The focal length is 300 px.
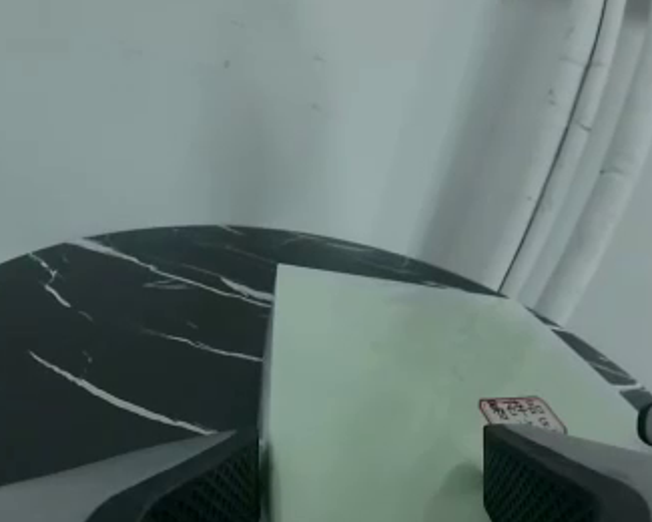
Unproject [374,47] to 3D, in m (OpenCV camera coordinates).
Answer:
(0.081, -0.402, 0.503)

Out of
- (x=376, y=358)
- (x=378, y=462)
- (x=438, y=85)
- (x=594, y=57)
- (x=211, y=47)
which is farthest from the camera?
(x=438, y=85)

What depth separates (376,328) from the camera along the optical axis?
0.455ft

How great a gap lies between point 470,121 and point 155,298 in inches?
36.51

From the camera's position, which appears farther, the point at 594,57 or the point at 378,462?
the point at 594,57

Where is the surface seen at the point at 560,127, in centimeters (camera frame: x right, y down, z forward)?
(50.2, -30.5, 52.4)

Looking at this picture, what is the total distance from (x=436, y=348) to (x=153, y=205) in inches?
15.22

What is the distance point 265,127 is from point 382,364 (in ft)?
1.381

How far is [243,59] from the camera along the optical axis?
0.373 m

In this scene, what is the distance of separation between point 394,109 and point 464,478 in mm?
675

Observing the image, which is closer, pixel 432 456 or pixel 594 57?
pixel 432 456

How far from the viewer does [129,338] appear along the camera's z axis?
0.661 feet

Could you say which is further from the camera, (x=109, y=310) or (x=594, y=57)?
(x=594, y=57)

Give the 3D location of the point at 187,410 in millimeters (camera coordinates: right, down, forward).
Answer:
(-83, 86, 161)

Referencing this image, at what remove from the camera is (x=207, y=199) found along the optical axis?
16.80 inches

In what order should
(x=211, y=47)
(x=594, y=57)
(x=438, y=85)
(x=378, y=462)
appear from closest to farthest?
(x=378, y=462) → (x=211, y=47) → (x=594, y=57) → (x=438, y=85)

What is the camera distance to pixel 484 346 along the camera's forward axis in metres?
0.141

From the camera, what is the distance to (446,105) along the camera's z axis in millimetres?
742

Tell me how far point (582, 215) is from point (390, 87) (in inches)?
19.51

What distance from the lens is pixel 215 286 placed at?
295mm

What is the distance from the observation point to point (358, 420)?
3.97 inches

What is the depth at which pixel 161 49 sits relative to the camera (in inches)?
11.84

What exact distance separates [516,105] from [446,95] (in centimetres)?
22.8
